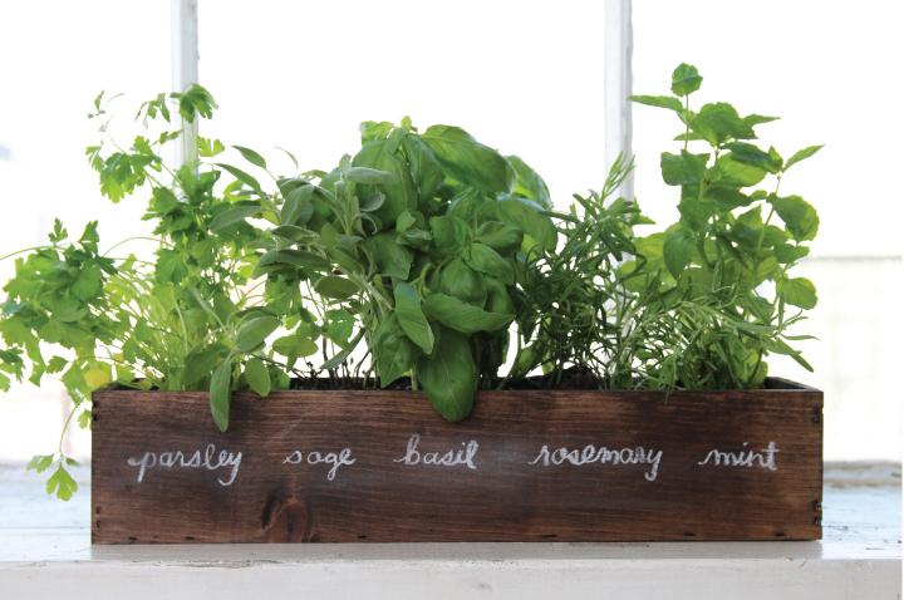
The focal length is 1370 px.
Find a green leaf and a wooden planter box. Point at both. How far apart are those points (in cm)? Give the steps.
Green leaf: pixel (450, 375), depth ≈ 104.0 cm
Wooden planter box: pixel (458, 470), depth ≈ 106.5 cm
Offset in the image plane ≈ 7.5 cm
Depth offset = 106.5 - 104.0 = 2.5 cm
Straight-line distance = √(offset in the image plane² + depth offset²) = √(7.5² + 2.5²) = 7.9 cm
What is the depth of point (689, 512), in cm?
107.2
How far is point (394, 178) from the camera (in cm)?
102.9
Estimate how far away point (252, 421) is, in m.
1.068
